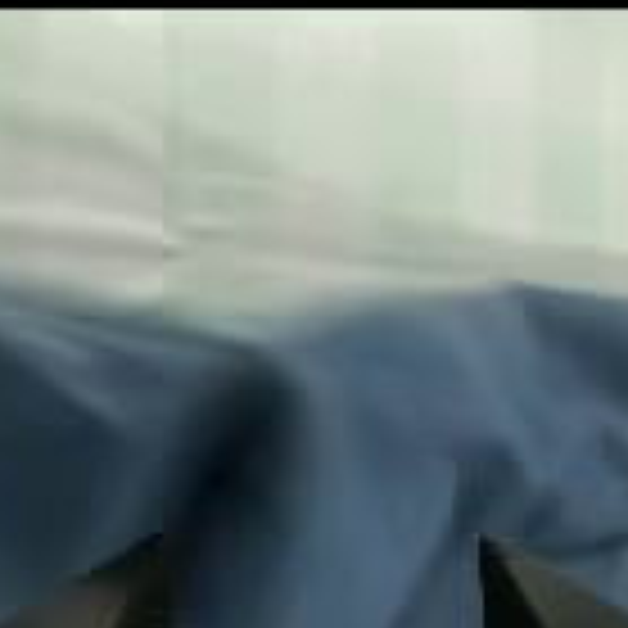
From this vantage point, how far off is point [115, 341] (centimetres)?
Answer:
29.8
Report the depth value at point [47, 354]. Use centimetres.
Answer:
28.5
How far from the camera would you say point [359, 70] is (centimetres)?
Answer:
36.0
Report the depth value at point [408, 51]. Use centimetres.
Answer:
37.4
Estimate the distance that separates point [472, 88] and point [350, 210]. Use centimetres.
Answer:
7.4
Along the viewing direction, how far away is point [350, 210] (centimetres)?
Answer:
35.2
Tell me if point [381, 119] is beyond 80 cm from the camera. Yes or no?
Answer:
no
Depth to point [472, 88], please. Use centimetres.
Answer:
38.9
